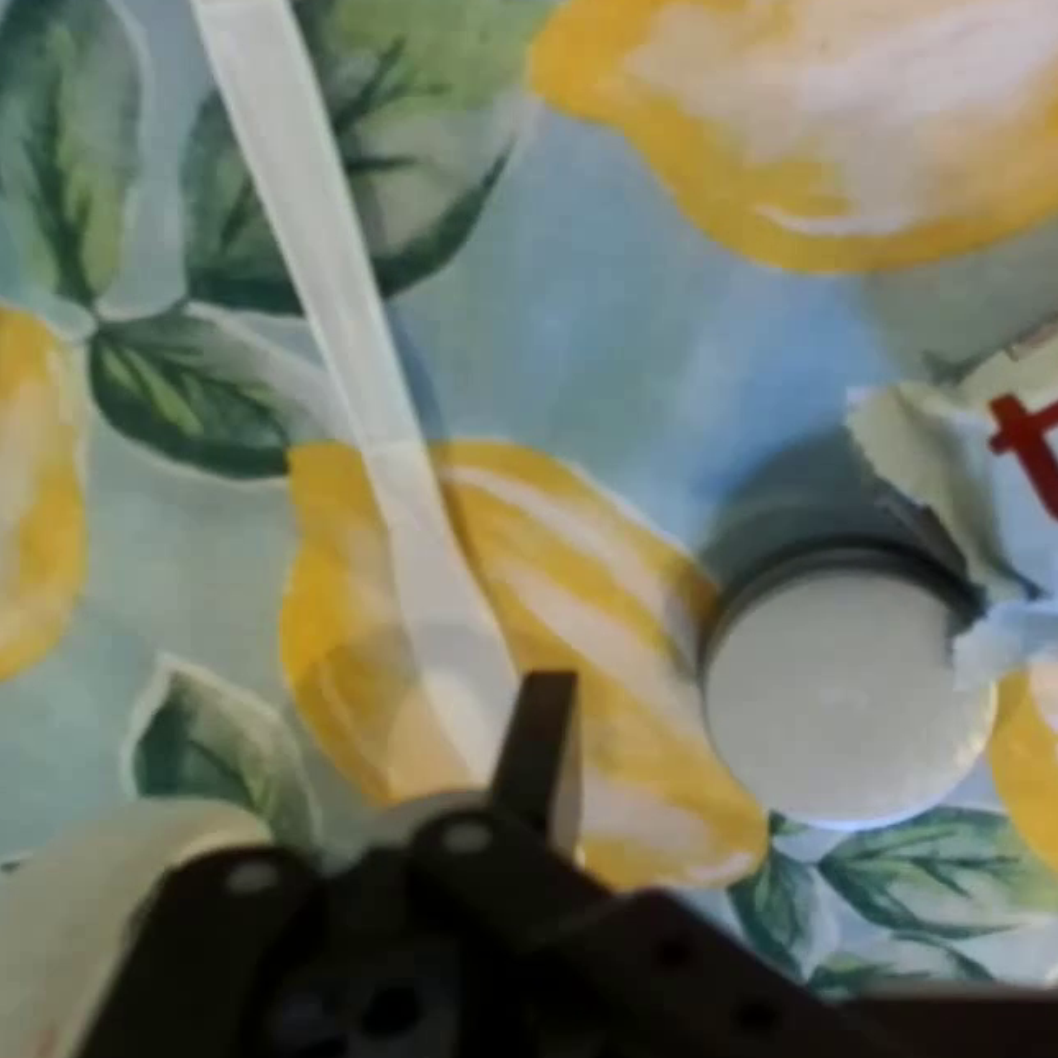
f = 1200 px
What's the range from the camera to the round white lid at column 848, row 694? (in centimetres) 17.6 centimetres.
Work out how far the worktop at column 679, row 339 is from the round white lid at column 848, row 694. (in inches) 2.2 inches.
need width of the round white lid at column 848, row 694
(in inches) 1.5 inches.
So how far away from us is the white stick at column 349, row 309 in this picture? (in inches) 6.6 inches.
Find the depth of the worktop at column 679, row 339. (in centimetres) 16.5 centimetres.
